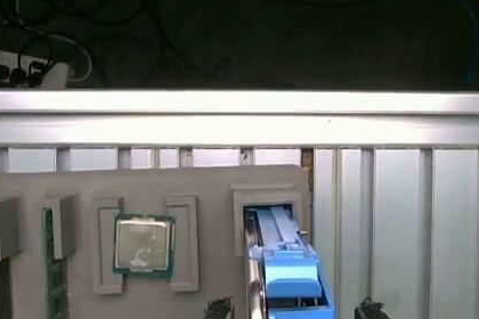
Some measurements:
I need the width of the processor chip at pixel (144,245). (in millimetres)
About 35 mm
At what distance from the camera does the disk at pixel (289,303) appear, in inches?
About 5.7 in
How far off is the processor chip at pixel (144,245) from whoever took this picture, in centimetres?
About 27.2 cm
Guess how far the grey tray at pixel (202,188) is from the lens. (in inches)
About 11.2 in
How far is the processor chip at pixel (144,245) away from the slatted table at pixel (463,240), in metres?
About 0.208 m
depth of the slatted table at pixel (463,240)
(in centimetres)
About 29.9 cm
